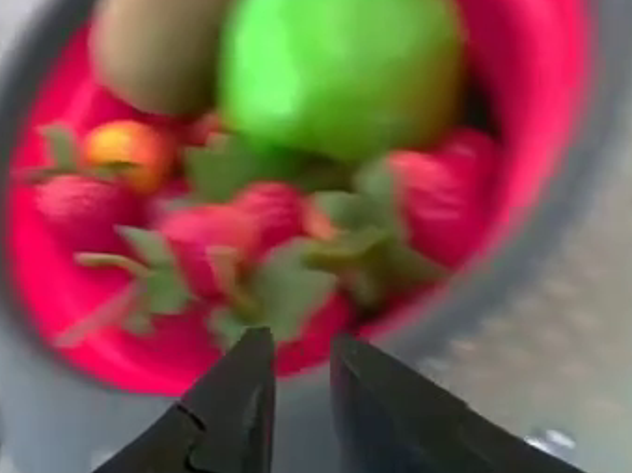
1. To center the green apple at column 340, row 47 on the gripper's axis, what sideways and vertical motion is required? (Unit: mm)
Shift 15 millimeters to the right and 51 millimeters up.
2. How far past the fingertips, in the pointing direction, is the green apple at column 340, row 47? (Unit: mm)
75 millimeters forward.
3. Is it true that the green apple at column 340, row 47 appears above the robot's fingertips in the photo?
Yes.
